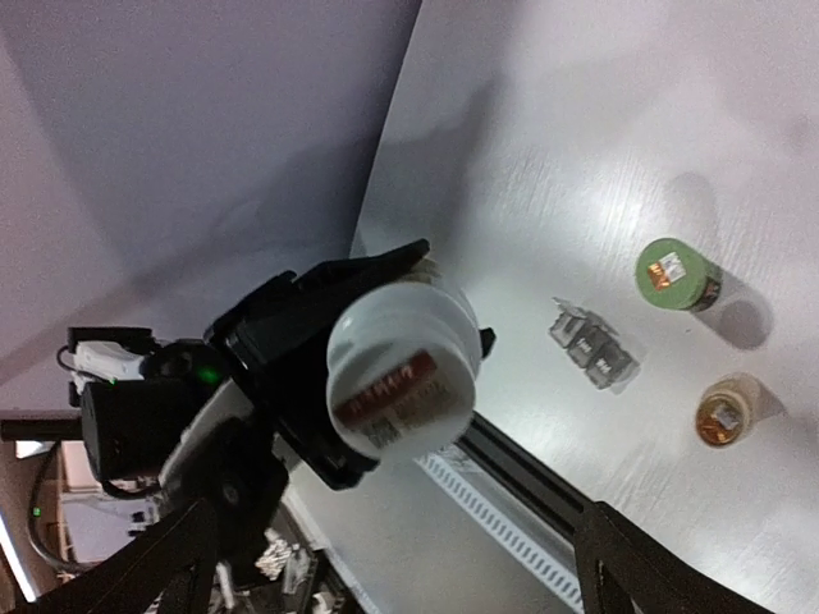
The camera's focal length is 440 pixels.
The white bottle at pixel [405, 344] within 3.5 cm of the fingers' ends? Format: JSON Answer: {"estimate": false}
